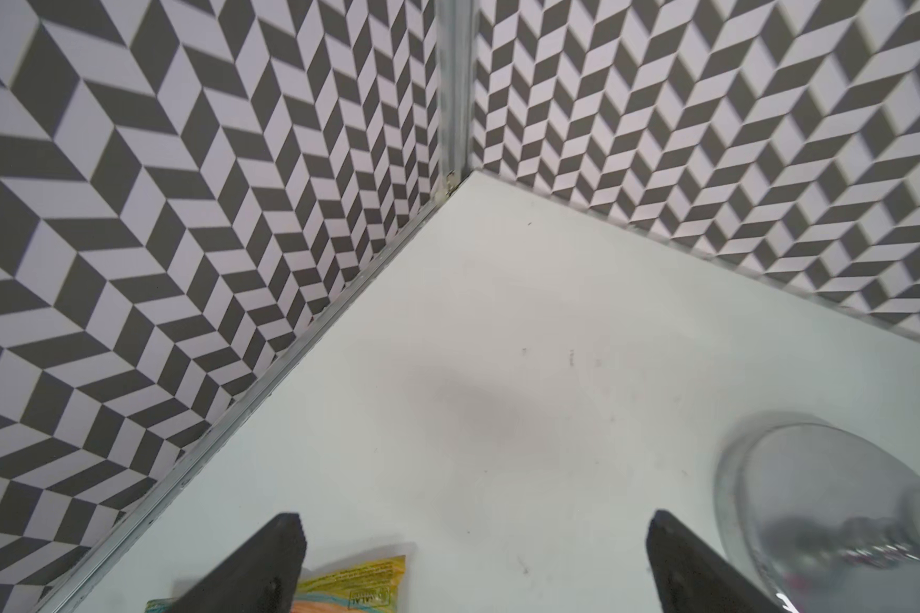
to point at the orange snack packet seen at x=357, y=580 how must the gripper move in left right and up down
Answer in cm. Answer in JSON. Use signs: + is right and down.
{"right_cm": -5, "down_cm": 15}
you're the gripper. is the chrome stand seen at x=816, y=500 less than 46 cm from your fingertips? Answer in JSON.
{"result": true}
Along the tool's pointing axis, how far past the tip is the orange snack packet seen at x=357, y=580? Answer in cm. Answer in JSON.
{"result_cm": 6}
